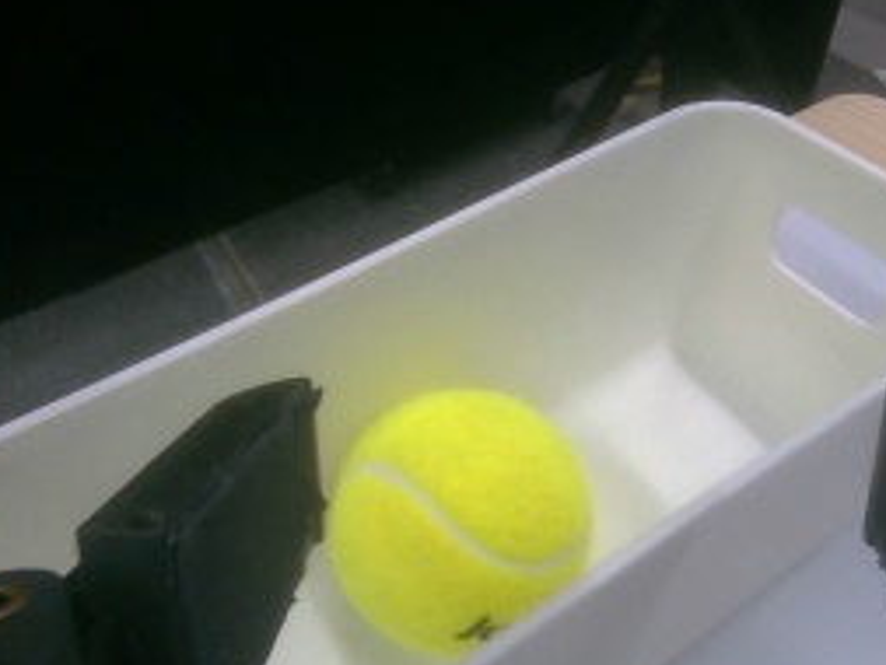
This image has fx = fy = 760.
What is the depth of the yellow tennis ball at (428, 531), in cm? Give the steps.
Real size ≈ 6.4 cm
Edges: (344, 591), (562, 439)
Size in the image = √((562 − 344)² + (591 − 439)²) = 266 px
Depth = focal length × real size ÷ size in the image = 760 × 6.4 ÷ 266 = 18.3 cm
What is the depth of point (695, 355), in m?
0.267
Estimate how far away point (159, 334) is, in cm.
121.3
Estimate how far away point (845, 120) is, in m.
0.415
